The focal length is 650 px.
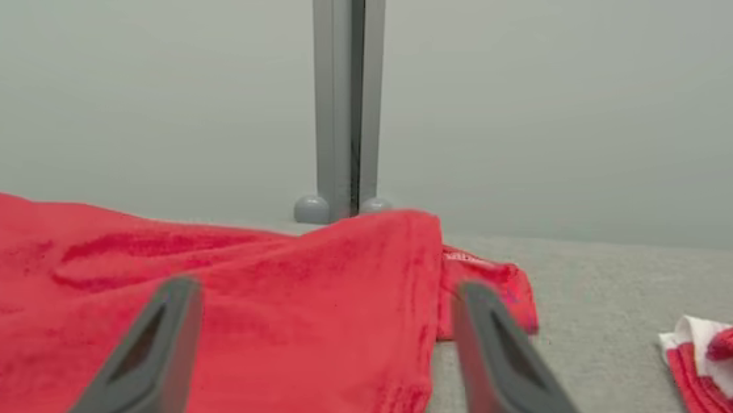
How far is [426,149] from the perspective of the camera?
65.3cm

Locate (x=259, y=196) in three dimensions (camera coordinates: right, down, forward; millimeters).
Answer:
(-117, -11, 699)

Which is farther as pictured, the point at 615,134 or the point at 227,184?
the point at 227,184

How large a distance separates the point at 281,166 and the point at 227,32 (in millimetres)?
143

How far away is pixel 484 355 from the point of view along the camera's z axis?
3.44 inches

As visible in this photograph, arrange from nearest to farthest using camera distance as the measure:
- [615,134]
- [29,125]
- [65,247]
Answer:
1. [65,247]
2. [615,134]
3. [29,125]

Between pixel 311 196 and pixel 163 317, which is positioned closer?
pixel 163 317

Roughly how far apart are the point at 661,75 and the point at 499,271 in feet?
1.19

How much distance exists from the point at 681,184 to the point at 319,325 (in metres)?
0.49

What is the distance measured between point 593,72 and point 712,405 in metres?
0.41

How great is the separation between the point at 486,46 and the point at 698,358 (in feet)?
1.32

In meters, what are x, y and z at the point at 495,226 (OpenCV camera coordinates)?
(0.135, 0.022, 0.681)

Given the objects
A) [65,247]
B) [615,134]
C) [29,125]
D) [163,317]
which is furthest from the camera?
[29,125]

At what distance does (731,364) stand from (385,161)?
0.45 metres

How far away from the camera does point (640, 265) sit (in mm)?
362

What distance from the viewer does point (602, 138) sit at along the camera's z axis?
623 millimetres

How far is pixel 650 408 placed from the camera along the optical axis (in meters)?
0.24

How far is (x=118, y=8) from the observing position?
62.5 cm

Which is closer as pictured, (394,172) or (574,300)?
(574,300)

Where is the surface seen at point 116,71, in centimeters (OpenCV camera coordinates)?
(-25.4, -13.7, 65.4)

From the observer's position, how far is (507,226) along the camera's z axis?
67.8cm

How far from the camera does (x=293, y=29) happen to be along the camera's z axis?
619mm

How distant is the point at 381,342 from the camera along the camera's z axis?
0.25 meters
